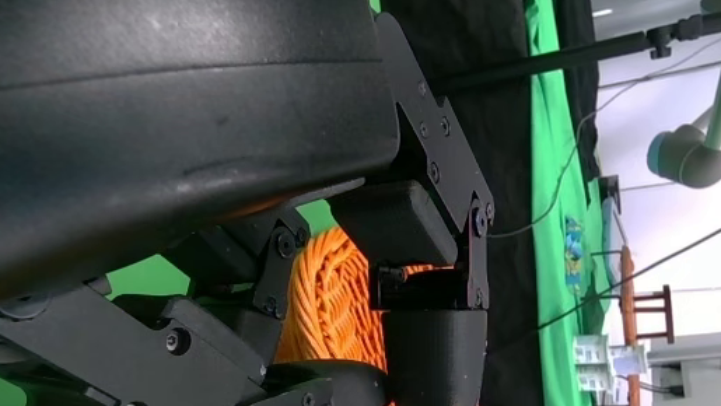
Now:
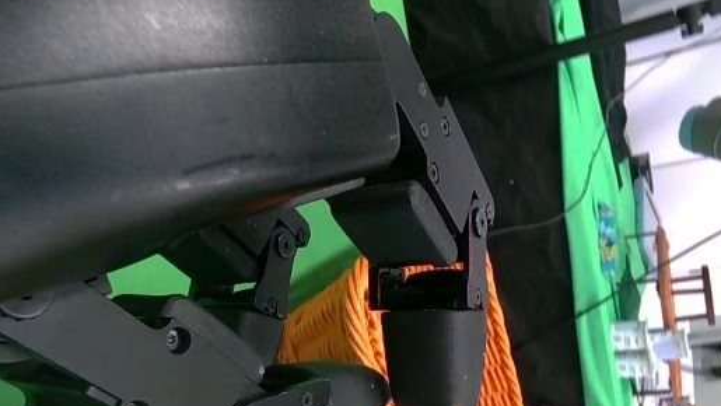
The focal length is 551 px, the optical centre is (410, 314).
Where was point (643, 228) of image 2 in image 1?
[609, 247]
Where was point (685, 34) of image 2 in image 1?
[654, 55]
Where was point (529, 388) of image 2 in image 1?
[490, 398]
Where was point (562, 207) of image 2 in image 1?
[530, 219]
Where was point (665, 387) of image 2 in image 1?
[624, 403]
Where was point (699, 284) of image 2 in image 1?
[660, 303]
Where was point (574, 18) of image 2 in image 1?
[549, 33]
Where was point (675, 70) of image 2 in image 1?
[645, 96]
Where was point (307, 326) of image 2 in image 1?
hidden
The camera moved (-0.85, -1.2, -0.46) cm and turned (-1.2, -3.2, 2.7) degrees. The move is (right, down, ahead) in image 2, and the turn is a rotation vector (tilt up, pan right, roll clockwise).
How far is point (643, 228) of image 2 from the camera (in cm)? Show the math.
Match in image 1: (609, 247)
Lens distortion: small
Corrected for the turn = (609, 247) rotated by (1.2, 3.2, -2.7) degrees = (641, 223)
Parallax in y = 223 − 228 = -5 px, too small to triangulate
Depth by eye ≈ 145.8 cm
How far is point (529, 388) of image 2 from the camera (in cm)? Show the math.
Match in image 1: (490, 398)
Lens distortion: small
Corrected for the turn = (490, 398) rotated by (1.2, 3.2, -2.7) degrees = (525, 382)
Parallax in y = 382 − 388 = -6 px, too small to triangulate
Depth by eye ≈ 100.8 cm
